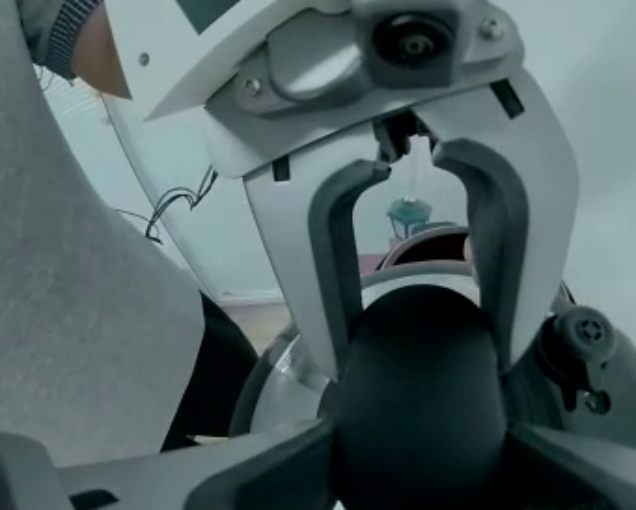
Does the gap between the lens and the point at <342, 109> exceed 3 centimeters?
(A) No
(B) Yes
(B)
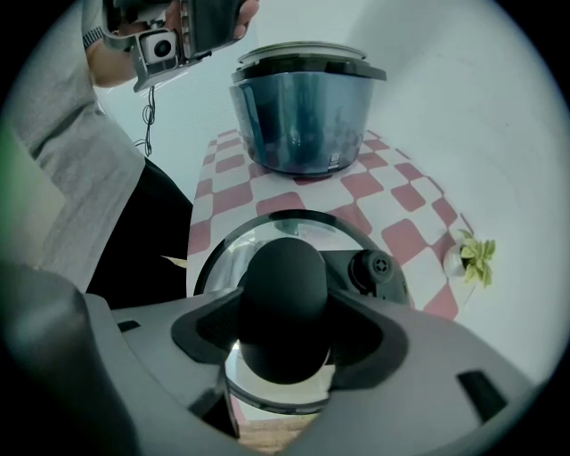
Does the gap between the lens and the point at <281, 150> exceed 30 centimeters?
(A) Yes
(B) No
(B)
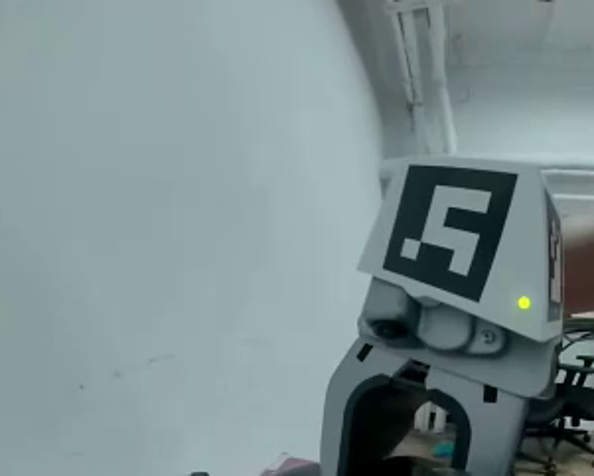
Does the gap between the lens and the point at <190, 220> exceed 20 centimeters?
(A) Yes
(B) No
(A)
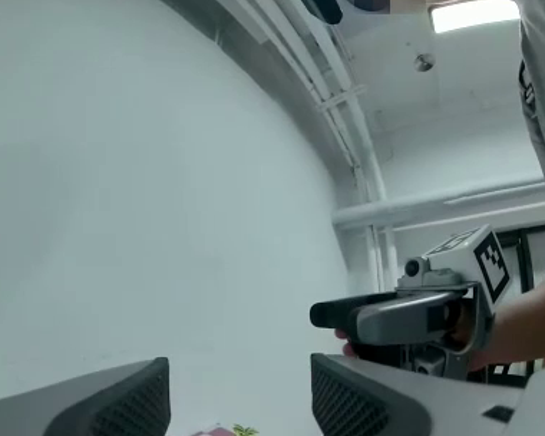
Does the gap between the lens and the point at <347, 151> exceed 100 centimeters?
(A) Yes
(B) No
(A)
